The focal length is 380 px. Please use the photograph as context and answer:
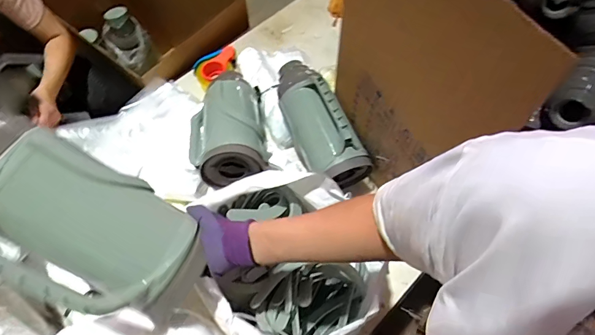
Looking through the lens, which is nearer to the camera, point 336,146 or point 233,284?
point 233,284

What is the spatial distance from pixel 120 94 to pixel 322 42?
712 millimetres

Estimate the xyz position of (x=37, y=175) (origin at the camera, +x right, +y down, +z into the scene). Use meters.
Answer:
(-0.337, 0.011, 0.490)

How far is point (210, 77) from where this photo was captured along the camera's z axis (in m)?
1.26

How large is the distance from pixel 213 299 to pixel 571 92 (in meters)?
0.86

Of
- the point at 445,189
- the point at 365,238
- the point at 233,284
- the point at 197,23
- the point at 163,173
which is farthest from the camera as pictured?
the point at 197,23

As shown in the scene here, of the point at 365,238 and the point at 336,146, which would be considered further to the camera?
the point at 336,146

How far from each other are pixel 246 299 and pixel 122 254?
0.974 feet

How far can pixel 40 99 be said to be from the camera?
3.448ft

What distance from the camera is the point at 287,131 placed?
1.13 metres

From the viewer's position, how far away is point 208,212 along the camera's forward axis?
61.7 cm

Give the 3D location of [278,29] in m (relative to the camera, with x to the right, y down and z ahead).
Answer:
(-0.070, -0.498, 1.370)

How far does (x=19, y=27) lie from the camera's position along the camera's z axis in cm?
108.1

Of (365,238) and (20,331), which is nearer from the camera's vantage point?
(365,238)

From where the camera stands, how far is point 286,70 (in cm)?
114.2

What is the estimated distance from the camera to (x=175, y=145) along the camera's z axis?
1.17m

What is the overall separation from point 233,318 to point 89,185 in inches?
12.01

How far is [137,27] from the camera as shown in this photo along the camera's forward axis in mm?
1804

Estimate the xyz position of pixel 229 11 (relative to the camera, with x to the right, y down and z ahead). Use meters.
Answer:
(-0.272, -0.621, 1.506)

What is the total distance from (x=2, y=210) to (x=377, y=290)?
0.82 m

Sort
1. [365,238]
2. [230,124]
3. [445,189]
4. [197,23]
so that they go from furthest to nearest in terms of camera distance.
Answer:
[197,23], [230,124], [365,238], [445,189]

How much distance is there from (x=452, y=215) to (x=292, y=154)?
34.22 inches

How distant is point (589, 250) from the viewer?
0.19 m
